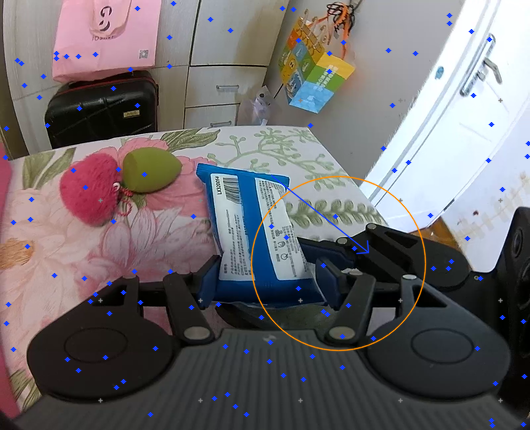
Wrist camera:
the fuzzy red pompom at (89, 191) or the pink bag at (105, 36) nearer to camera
the fuzzy red pompom
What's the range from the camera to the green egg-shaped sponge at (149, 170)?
roughly 0.192m
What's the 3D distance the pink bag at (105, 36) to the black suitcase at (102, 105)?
roughly 0.203m
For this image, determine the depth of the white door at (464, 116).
roughly 0.536m
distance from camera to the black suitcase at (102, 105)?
roughly 0.510m
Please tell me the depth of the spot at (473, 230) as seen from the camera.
roughly 1.053m
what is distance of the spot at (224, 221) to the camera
roughly 0.161m
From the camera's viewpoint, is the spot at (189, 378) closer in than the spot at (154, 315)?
yes
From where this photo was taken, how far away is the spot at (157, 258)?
roughly 0.171m
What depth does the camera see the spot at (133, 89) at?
roughly 0.553m
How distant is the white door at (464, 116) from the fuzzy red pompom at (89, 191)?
roughly 0.866m
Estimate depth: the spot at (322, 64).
roughly 0.540m
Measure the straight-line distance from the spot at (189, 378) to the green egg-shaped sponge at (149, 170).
roughly 0.183m
